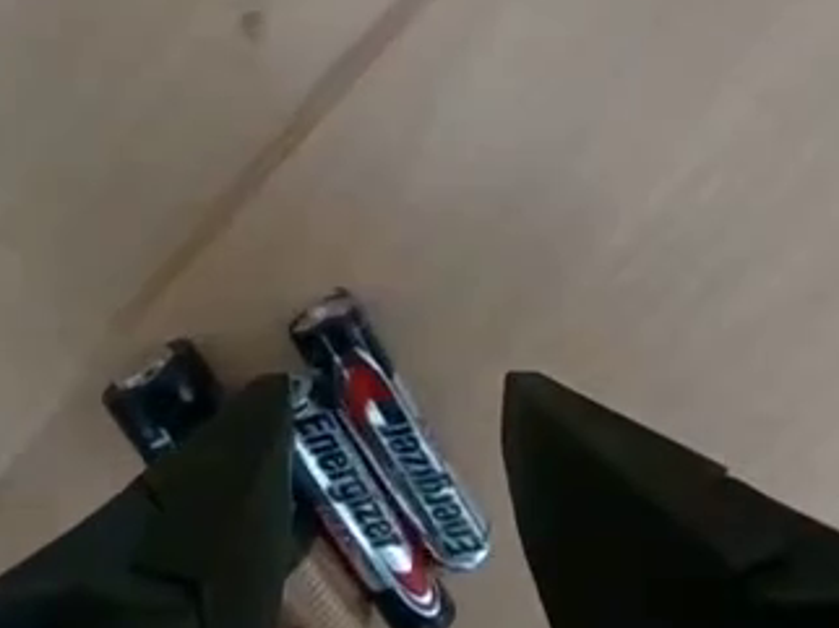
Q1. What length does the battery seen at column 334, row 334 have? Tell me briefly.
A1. Best guess, 44 mm.

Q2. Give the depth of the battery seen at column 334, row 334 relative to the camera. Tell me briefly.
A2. 111 mm or so.

